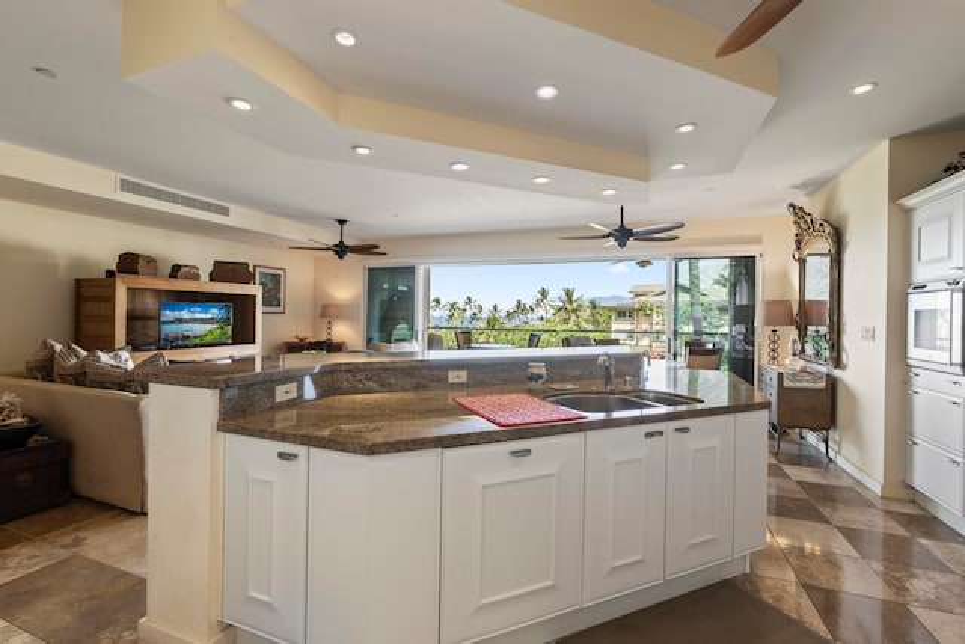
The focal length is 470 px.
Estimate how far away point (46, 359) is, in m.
3.537
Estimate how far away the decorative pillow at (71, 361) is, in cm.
339.2
